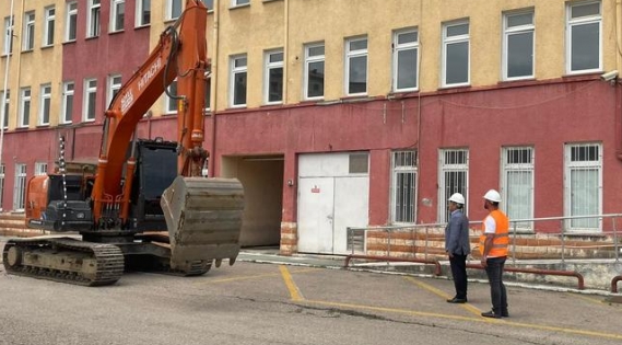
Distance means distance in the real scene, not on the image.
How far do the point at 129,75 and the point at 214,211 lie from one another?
17061 mm

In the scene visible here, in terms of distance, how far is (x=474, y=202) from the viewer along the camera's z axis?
16.9 metres

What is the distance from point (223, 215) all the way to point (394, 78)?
395 inches

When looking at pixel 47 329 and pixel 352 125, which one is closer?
pixel 47 329

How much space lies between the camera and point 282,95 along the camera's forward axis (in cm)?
2105

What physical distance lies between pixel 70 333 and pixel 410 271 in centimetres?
935

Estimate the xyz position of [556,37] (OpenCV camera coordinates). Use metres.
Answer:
(5.89, -3.22, 16.04)

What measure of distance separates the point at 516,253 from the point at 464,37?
583 cm

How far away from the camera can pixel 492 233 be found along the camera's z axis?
33.1 feet

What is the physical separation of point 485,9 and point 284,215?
8413 mm

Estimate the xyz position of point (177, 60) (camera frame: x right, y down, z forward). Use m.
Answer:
(-2.38, -1.99, 11.92)

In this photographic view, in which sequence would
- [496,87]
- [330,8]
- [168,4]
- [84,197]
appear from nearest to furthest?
[84,197]
[496,87]
[330,8]
[168,4]

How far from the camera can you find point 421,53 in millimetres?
18176

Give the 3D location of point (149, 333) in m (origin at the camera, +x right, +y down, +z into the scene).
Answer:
(-2.00, 1.99, 8.27)

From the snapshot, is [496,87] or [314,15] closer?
[496,87]

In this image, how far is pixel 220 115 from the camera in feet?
73.4

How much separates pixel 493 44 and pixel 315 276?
7.45 metres

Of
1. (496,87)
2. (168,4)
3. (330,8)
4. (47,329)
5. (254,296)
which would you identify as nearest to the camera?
(47,329)

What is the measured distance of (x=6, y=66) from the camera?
30441 mm

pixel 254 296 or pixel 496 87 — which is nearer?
pixel 254 296

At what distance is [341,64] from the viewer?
19755mm

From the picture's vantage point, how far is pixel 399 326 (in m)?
9.10

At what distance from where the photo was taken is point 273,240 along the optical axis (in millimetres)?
23946
